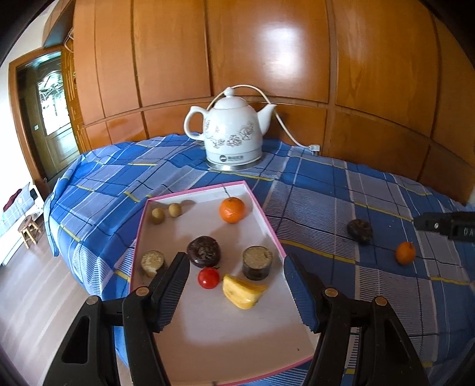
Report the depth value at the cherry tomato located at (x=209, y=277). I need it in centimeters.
19.3cm
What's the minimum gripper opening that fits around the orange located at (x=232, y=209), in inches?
1.7in
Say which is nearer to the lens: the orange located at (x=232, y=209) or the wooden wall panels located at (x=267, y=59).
The orange
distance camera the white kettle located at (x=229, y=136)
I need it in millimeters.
387mm
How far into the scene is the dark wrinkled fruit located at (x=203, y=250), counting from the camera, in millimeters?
220mm
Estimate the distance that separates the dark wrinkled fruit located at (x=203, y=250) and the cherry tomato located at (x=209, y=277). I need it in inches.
1.5in
